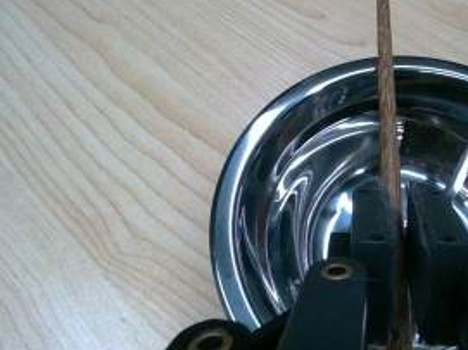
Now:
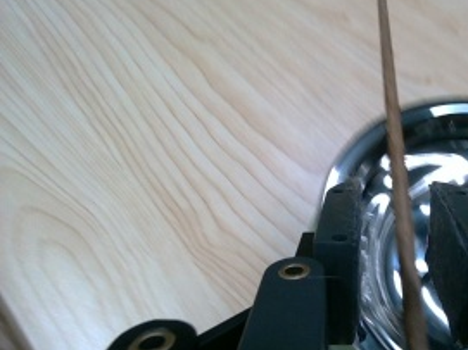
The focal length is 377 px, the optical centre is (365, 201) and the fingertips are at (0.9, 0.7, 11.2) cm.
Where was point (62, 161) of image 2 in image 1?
out of view
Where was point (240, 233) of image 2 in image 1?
[156, 236]
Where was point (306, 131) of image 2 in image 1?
[225, 113]
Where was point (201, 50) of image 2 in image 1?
[101, 34]
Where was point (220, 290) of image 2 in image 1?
[135, 303]
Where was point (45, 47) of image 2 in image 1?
out of view
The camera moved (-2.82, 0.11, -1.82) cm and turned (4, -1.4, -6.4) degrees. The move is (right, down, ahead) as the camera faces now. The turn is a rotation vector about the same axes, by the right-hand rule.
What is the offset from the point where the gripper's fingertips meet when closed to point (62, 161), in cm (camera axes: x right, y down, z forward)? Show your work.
Match in image 1: out of view, so can't triangulate
Depth by eye ≈ 19.0 cm
Right of the camera = (x - centre x) · depth / focal length = (62 - 365) · 19.0 / 377 = -15.3 cm
Down from the camera = (y - centre y) · depth / focal length = (161 - 201) · 19.0 / 377 = -2.0 cm
From the fingertips = (right, down, depth) - fingertips = (-15.3, -2.0, 19.0) - (0.9, 0.7, 11.2) = (-16.2, -2.7, 7.8) cm
Would closing now pinch that exact spot? no
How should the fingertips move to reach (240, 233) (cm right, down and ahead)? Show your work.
Match in image 1: (156, 236)
Lens distortion: small
Corrected for the turn = (156, 236) rotated by (-4, 1.4, 6.4) degrees = (162, 239)
Parallax in x = 162 - 240 = -78 px
Pixels from centre = 162 - 365 = -203 px
Depth = (focal length · move right - pixels from centre · move ahead) / parallax = (377 · (-2.82) - (-203) · (-1.82)) / (-78) = (-1063.14 - 369.46) / (-78) = -1432.6 / (-78) = 18.4 cm
Right of the camera = (x - centre x) · depth / focal length = (240 - 365) · 18.4 / 377 = -6.1 cm
Down from the camera = (y - centre y) · depth / focal length = (233 - 201) · 18.4 / 377 = 1.6 cm
From the fingertips = (right, down, depth) - fingertips = (-6.1, 1.6, 18.4) - (0.9, 0.7, 11.2) = (-7.0, 0.9, 7.2) cm
Would closing now pinch that exact spot? no
